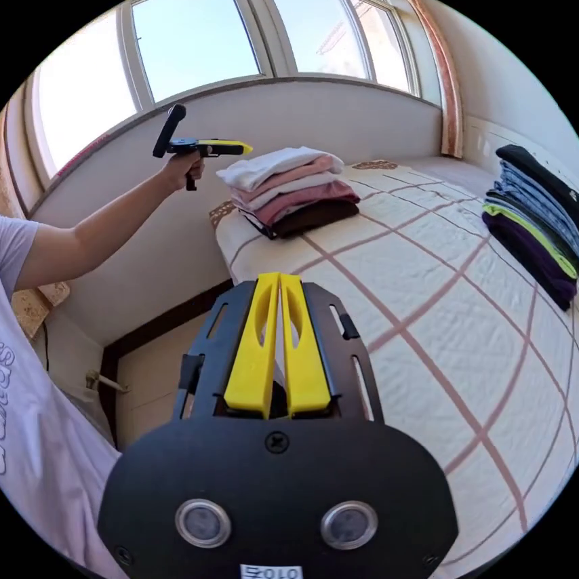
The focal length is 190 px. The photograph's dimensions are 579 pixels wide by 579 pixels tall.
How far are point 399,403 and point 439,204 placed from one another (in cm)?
58.3

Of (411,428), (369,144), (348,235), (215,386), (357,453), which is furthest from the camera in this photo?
(369,144)

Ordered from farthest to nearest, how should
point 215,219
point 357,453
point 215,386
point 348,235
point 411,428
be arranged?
1. point 215,219
2. point 348,235
3. point 411,428
4. point 215,386
5. point 357,453

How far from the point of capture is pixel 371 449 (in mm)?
40

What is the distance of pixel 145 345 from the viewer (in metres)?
1.041

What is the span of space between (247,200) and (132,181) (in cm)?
60.1

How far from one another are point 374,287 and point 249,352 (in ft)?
0.793

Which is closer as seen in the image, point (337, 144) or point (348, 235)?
point (348, 235)

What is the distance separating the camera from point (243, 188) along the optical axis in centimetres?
36.3

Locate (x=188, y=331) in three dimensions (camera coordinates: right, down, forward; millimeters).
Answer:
(-622, 252, 1057)

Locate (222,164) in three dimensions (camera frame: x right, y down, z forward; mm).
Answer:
(-262, -508, 649)

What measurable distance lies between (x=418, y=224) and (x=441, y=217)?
97mm

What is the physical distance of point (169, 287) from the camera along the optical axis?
896mm

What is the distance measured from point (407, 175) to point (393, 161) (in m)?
0.312

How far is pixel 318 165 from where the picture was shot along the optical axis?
0.368 m

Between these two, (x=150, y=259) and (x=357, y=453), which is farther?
(x=150, y=259)

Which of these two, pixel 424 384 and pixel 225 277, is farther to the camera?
pixel 225 277

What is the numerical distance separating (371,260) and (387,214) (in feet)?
0.694

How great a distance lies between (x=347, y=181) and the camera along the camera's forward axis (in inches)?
25.05

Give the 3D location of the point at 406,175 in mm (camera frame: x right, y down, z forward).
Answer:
(504, -492, 653)

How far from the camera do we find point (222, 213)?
0.646 meters

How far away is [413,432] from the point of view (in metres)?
0.134

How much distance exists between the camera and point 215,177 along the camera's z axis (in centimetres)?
66.9
